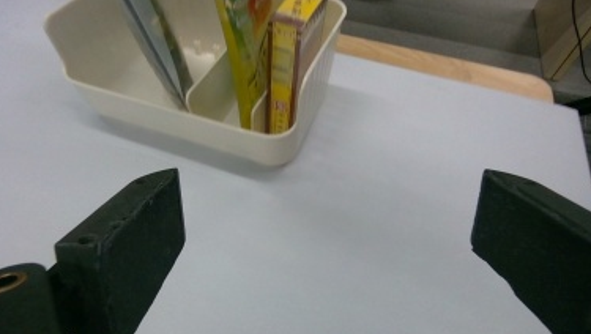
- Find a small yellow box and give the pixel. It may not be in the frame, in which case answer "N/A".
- x=295, y=51
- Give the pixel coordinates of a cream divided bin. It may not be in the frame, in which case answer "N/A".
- x=161, y=118
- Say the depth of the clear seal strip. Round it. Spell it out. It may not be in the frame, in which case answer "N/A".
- N/A
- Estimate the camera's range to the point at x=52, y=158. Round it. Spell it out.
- Thirty-one centimetres.
